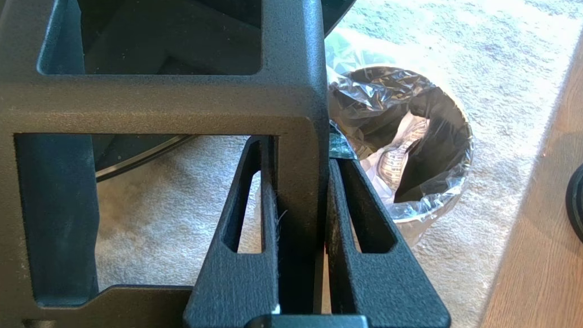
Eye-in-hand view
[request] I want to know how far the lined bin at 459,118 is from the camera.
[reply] Around 44.1 centimetres.
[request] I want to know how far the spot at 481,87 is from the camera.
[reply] Around 76.1 centimetres.
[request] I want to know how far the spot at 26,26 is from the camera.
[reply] Around 9.6 centimetres.
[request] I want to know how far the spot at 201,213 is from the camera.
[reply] Around 67.9 centimetres.
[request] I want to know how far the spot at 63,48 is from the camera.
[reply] Around 10.5 centimetres.
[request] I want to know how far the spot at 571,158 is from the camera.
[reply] Around 73.9 centimetres.
